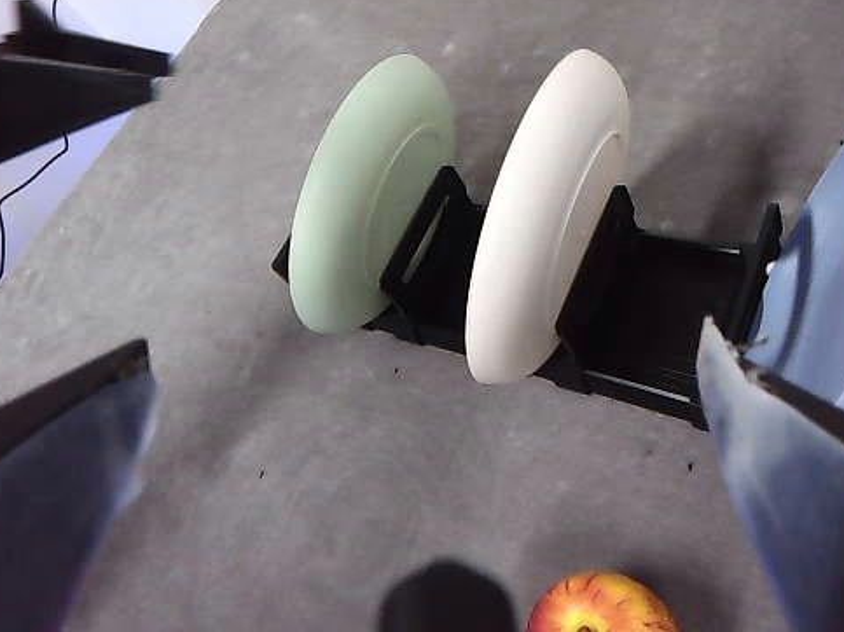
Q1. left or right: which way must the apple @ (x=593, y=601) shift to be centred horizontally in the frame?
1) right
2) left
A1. 2) left

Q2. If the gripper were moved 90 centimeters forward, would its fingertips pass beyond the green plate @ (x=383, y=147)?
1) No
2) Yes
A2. 2) Yes

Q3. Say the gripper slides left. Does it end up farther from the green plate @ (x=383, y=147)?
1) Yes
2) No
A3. 2) No

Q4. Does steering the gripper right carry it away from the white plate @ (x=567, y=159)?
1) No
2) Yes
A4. 1) No

